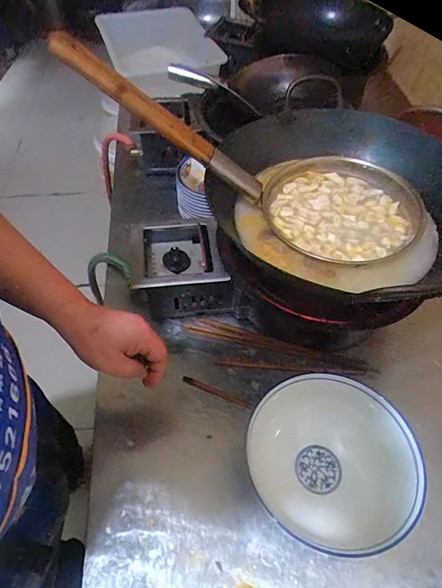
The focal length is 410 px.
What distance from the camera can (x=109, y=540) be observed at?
19.34 inches

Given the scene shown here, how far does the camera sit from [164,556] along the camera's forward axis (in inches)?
19.10

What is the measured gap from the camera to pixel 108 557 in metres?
0.482

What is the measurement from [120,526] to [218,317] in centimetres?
33.1

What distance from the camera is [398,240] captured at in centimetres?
59.1

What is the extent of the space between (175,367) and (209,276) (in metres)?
0.156

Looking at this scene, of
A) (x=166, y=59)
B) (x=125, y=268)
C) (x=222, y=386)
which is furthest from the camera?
(x=166, y=59)

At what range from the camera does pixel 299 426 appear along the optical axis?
1.759ft

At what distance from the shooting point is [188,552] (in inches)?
19.24

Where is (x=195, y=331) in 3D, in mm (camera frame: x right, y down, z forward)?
(-42, 62, 681)

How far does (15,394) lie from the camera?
0.344 m

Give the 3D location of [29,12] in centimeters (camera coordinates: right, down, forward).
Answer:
(-106.0, -155.8, 226.0)

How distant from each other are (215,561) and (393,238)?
0.488 m

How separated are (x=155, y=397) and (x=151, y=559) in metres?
0.204

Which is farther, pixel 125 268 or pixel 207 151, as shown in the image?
pixel 125 268

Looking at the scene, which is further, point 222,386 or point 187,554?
point 222,386

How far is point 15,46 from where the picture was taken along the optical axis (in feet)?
7.541

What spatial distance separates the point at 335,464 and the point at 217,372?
21.3 centimetres

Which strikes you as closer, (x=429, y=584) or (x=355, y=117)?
(x=429, y=584)

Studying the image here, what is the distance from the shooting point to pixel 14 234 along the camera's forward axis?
45.1cm

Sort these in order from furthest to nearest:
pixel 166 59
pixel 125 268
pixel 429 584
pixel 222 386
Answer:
pixel 166 59, pixel 125 268, pixel 222 386, pixel 429 584

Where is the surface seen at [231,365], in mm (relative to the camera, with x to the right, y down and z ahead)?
(16, 114, 648)

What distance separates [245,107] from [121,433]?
0.701m
